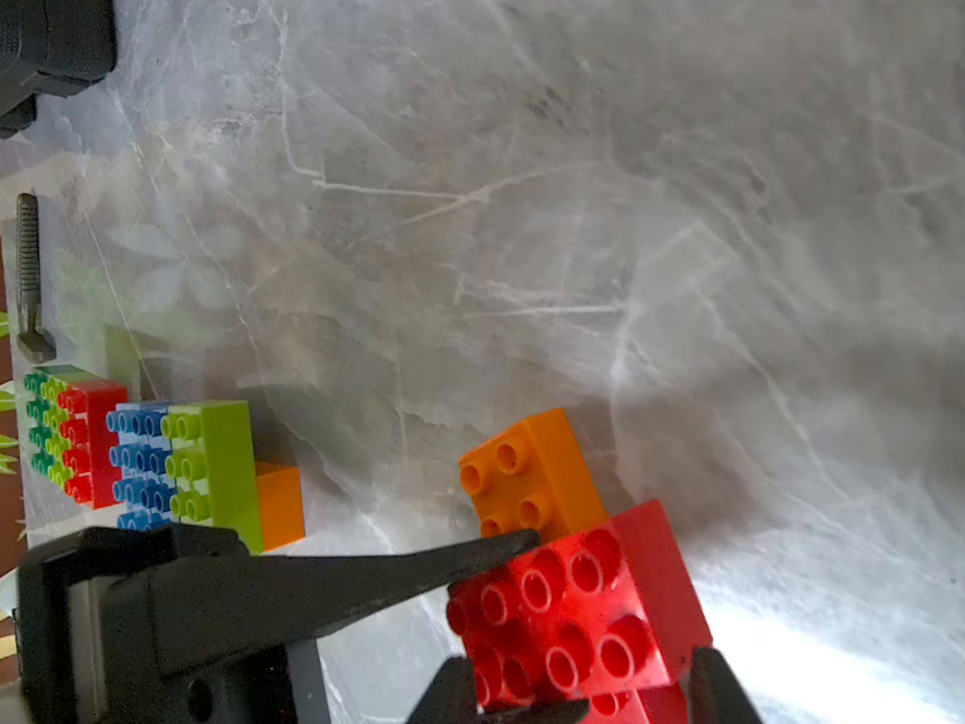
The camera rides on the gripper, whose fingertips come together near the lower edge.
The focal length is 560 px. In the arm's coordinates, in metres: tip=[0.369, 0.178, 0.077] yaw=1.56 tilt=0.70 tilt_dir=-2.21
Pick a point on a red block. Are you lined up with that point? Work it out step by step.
Red block: at (586, 619)
Spot straight below the gripper: (636, 623)
Gap right in the image ≈ -0.012 m
Gap up in the image ≈ -0.003 m
Image right, in the arm's axes = (cos(yaw), sin(yaw)) = (cos(1.56), sin(1.56)) = (0.011, 1.000)
Image up, in the arm's axes = (-sin(yaw), cos(yaw)) = (-1.000, 0.011)
Move = gap right × image right + gap up × image up = -0.012 × (0.011, 1.000) + (-0.003) × (-1.000, 0.011) = (0.003, -0.012) m
Target = tip + move = (0.369, 0.178) + (0.003, -0.012) = (0.372, 0.166) m
Distance to move = √(0.003² + (-0.012)²) = 0.012 m
Lined up (within 0.02 m)? 0.012 < 0.02, so yes
